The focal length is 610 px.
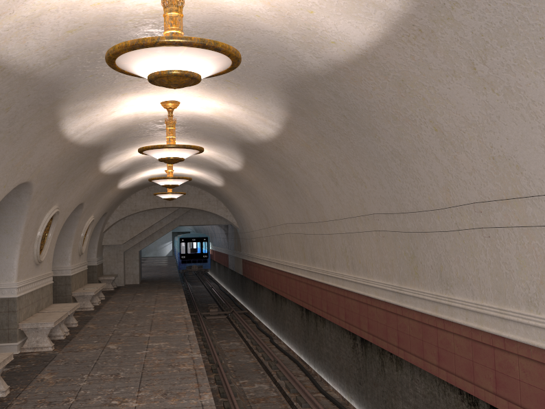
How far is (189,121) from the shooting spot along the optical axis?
10812 millimetres

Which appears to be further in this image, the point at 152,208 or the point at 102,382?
the point at 152,208

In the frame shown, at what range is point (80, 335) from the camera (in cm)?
1222

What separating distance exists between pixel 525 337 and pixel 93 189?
39.7 ft

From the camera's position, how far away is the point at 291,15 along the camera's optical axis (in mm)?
5293

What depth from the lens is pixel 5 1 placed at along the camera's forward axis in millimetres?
4351

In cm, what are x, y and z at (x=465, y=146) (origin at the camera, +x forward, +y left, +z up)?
(527, -165, 50)

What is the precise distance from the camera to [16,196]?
390 inches

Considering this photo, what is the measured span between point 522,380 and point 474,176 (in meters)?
1.78

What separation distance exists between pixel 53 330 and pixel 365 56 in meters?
9.08

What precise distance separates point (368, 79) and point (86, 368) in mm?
6192

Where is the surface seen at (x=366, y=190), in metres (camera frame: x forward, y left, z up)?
(8.17, -1.25, 0.19)

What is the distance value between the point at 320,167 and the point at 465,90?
15.5 ft

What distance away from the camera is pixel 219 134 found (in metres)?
11.7

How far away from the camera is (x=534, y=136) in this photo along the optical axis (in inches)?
172

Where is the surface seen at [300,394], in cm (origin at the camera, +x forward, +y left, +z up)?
(1126, -51, -349)

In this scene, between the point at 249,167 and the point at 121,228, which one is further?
the point at 121,228

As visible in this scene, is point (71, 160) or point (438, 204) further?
point (71, 160)

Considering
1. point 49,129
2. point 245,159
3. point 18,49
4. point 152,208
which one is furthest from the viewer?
point 152,208

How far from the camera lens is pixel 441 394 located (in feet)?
23.1

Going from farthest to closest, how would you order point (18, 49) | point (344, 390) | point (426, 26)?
point (344, 390) → point (18, 49) → point (426, 26)

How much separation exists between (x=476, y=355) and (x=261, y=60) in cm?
377

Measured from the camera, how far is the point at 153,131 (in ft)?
38.2
